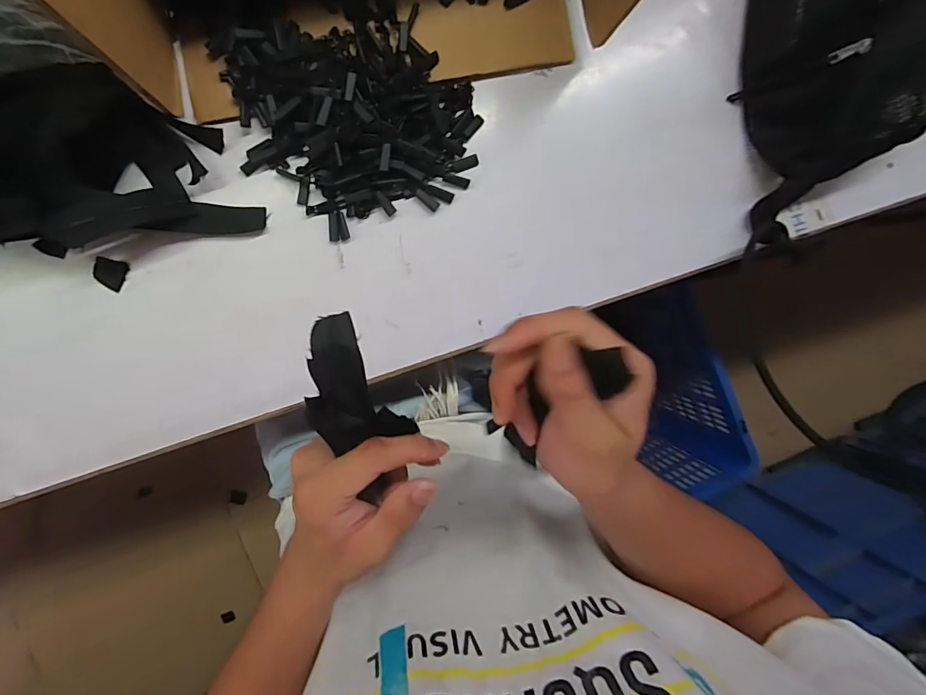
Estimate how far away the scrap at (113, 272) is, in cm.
37.7
